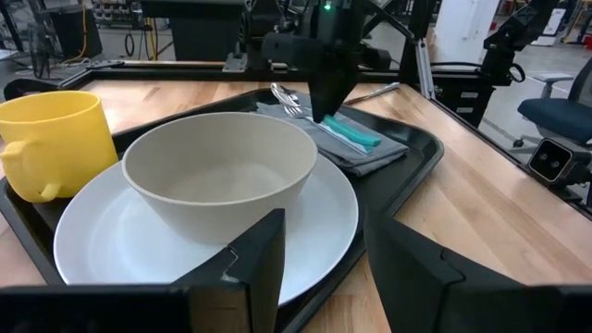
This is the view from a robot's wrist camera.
<question>how much further forward from the fingertips to the fork seen at (294, 111)
a. 8.9 inches
b. 57.7 inches
c. 16.6 inches
d. 31.0 inches</question>
<answer>c.</answer>
<question>Is the arm lined up on the fork seen at (294, 111), give or take 0.6 inches?
a. Yes
b. No</question>
<answer>b.</answer>
